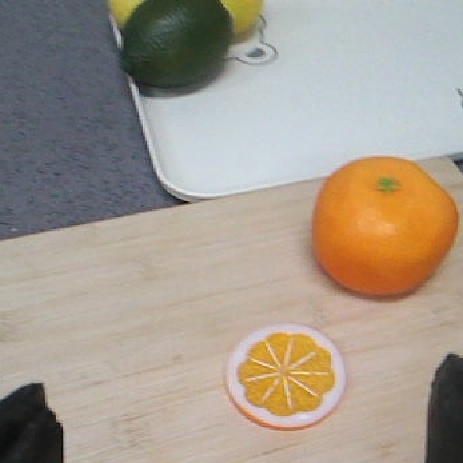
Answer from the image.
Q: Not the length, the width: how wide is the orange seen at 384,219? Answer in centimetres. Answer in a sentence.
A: The width across the orange seen at 384,219 works out to 7.2 cm.
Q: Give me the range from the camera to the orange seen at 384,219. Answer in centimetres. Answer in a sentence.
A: In camera coordinates, the orange seen at 384,219 has a depth of 31.5 cm.
